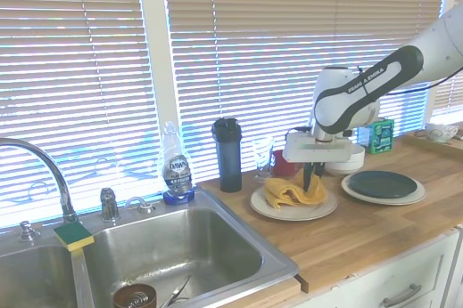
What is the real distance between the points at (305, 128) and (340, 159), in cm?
14.7
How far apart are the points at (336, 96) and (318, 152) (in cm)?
22.9
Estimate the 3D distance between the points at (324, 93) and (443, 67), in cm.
23.6
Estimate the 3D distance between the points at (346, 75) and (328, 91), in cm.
10.3
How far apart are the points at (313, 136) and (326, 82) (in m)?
0.145
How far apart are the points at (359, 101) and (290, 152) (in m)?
0.258
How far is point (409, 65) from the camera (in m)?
0.658
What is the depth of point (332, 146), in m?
0.976
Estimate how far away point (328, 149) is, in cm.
97.5
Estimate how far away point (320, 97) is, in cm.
79.6
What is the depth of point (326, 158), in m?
0.990
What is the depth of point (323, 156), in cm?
98.2
